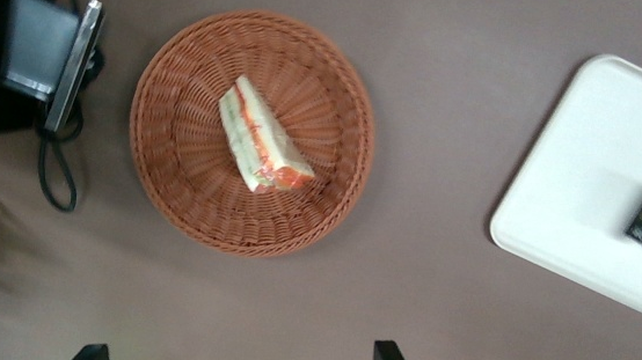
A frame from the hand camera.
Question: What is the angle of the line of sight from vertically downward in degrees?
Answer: 13

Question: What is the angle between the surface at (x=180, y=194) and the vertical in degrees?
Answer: 37

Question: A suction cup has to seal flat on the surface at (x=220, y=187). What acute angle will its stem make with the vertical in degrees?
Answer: 1

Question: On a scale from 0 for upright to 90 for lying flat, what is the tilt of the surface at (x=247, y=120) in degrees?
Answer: 45

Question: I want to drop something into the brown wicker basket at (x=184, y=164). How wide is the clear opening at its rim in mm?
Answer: 275

